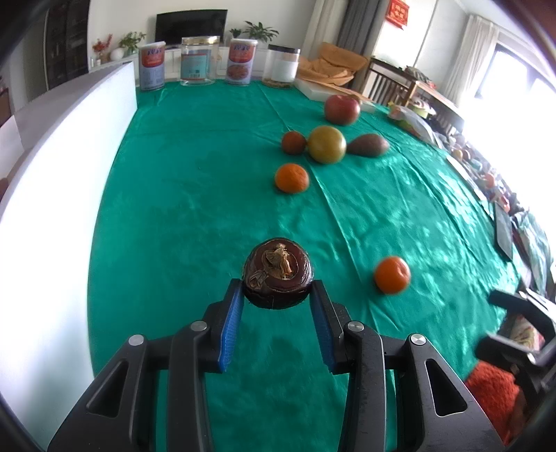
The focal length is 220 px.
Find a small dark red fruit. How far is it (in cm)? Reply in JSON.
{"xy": [293, 142], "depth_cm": 24.9}
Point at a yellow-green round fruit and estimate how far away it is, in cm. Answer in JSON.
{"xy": [326, 144], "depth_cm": 23.8}
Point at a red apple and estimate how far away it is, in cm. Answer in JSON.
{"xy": [342, 109], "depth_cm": 33.3}
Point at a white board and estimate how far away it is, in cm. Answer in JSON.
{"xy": [313, 89], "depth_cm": 43.3}
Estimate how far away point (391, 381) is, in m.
0.113
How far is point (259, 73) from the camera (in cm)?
46.8
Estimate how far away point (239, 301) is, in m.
0.108
